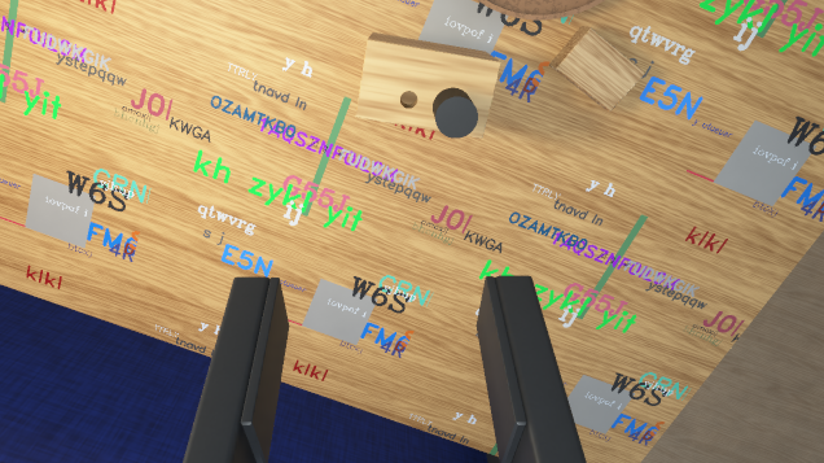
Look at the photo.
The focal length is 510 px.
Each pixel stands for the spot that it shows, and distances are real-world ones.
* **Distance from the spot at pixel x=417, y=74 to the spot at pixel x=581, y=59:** 14.2 cm
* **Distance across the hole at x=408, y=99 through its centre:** 1.3 cm
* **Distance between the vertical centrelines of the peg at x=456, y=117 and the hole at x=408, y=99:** 3.3 cm
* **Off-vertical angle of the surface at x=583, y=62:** 90°
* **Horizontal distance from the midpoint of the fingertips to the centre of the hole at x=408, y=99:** 1.1 cm
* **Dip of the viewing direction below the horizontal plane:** 64°
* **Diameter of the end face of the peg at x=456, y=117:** 2.9 cm
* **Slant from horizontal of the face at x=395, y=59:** 0°
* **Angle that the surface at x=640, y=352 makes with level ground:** 0°
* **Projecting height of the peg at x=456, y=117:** 3.5 cm
